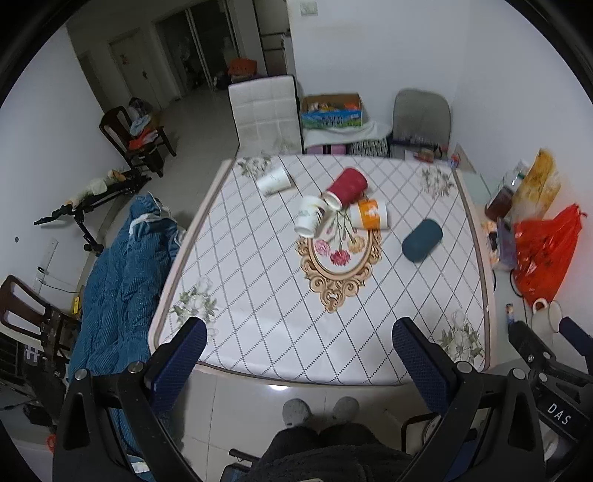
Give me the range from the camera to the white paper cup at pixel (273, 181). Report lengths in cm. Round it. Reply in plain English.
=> Looking through the camera, the white paper cup at pixel (273, 181) is about 64 cm away.
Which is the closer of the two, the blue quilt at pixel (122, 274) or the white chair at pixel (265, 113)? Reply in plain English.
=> From the camera's viewpoint, the closer of the blue quilt at pixel (122, 274) and the white chair at pixel (265, 113) is the blue quilt.
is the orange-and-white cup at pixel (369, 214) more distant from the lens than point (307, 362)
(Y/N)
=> Y
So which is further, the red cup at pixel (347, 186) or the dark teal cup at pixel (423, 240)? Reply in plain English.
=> Of the red cup at pixel (347, 186) and the dark teal cup at pixel (423, 240), the more distant from the viewpoint is the red cup.
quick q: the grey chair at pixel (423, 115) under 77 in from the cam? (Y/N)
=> Y
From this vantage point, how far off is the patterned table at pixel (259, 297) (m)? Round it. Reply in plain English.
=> The depth of the patterned table at pixel (259, 297) is 0.51 m.
